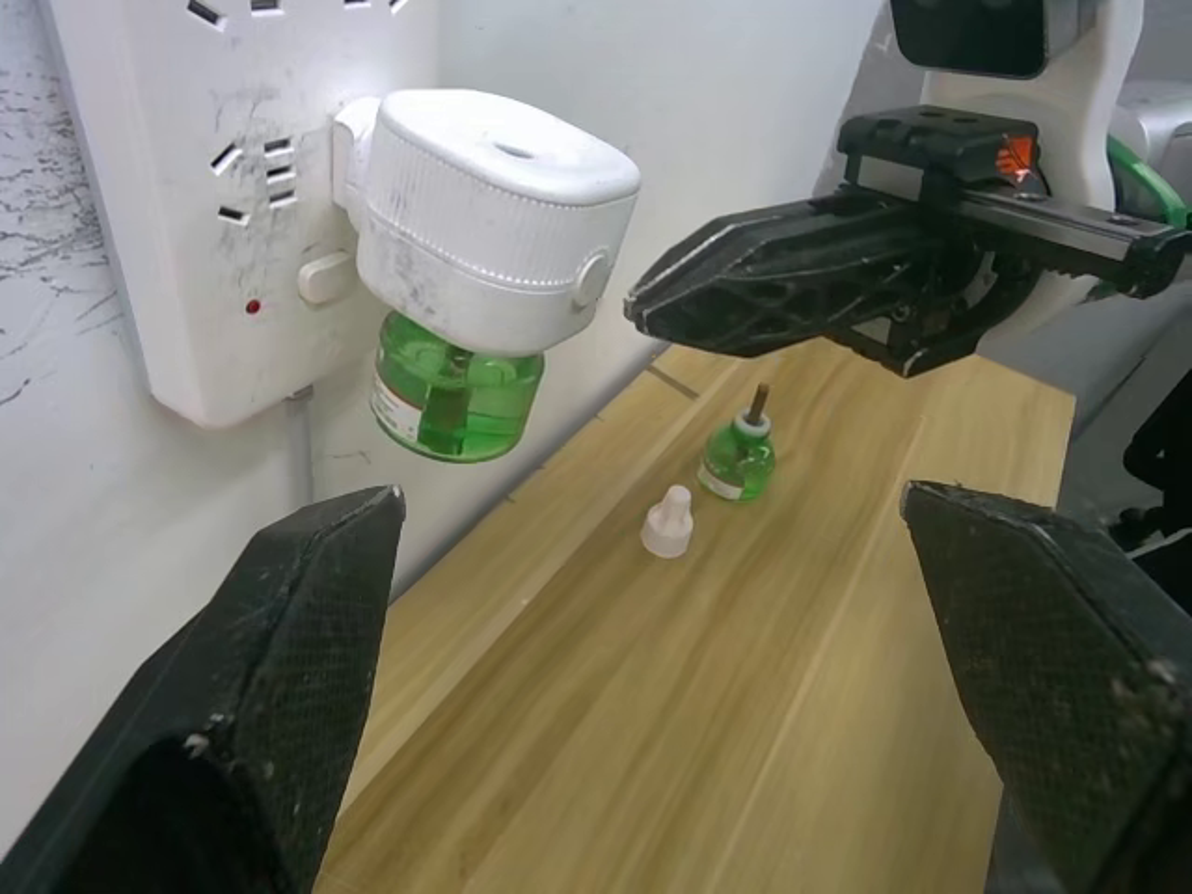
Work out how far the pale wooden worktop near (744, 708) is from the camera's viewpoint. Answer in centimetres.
About 35.4 cm.
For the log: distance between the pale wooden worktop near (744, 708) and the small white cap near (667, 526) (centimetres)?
About 10.2 cm.
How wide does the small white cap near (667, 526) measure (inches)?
About 1.1 in.
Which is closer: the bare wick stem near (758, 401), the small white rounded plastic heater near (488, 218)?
The small white rounded plastic heater.
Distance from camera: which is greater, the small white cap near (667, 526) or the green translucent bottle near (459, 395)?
The small white cap.
